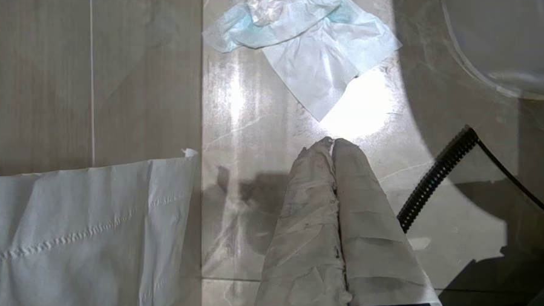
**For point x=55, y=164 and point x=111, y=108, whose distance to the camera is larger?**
point x=111, y=108

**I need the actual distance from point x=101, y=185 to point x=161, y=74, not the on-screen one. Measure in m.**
0.309m

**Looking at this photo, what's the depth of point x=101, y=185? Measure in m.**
0.163m

